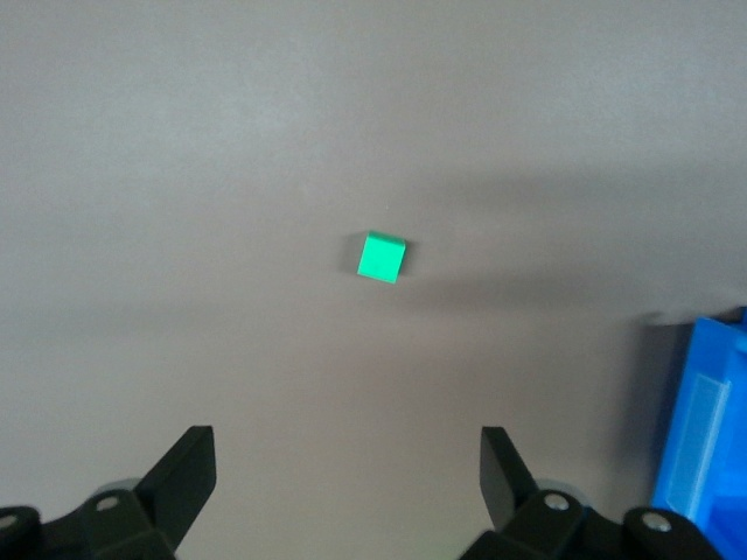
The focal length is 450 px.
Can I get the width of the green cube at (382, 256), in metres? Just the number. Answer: 0.035
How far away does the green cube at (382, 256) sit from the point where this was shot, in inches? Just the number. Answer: 15.6
